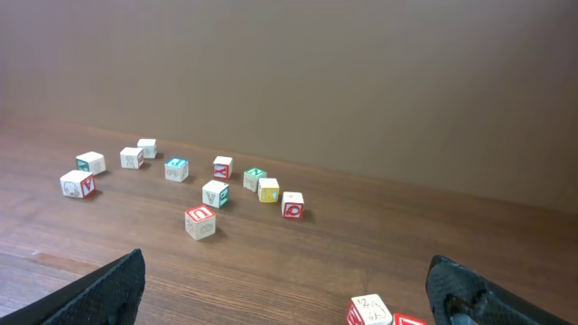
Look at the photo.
- After going 0.4 m forward, am I still short of the white cat block near 77,181?
- No
- left or right to line up w/ the white cat block near 77,181?
- Left
